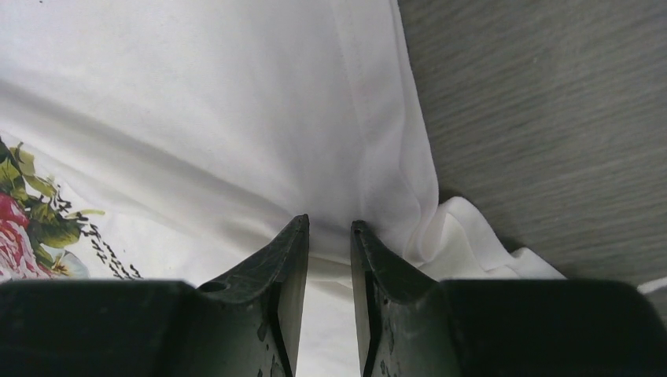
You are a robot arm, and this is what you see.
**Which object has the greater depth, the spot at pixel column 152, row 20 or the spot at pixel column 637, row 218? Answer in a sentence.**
Between the spot at pixel column 152, row 20 and the spot at pixel column 637, row 218, the greater distance from the camera belongs to the spot at pixel column 152, row 20.

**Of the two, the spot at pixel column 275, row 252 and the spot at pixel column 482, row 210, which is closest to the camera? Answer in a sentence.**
Between the spot at pixel column 275, row 252 and the spot at pixel column 482, row 210, the one more in the foreground is the spot at pixel column 275, row 252.

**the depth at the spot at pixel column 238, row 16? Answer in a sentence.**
Looking through the camera, the spot at pixel column 238, row 16 is about 13 centimeters away.

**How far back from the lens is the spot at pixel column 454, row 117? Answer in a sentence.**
The camera is separated from the spot at pixel column 454, row 117 by 12 centimeters.

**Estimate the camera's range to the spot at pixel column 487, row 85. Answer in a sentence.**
The spot at pixel column 487, row 85 is at a depth of 11 centimeters.

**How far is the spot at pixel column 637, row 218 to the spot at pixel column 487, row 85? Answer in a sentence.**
Measured point to point, the spot at pixel column 637, row 218 and the spot at pixel column 487, row 85 are 7 centimeters apart.

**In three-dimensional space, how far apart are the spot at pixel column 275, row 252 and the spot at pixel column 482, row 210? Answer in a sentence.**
The estimated distance from the spot at pixel column 482, row 210 to the spot at pixel column 275, row 252 is 8 centimeters.

